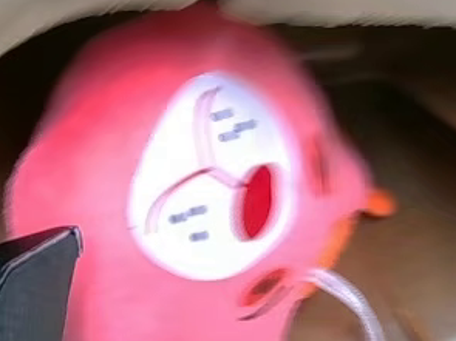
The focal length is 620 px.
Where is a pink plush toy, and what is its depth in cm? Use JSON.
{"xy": [186, 198], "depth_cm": 12.9}
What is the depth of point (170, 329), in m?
0.131
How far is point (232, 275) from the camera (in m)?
0.136
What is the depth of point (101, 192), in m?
0.120
